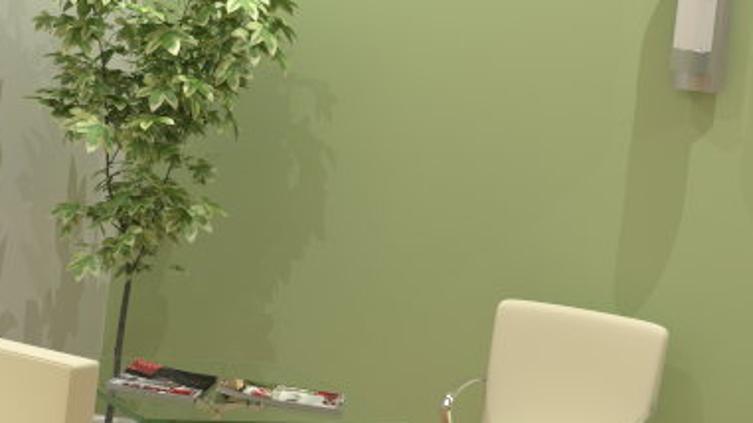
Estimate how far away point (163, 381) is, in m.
4.54
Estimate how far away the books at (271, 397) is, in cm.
457.1
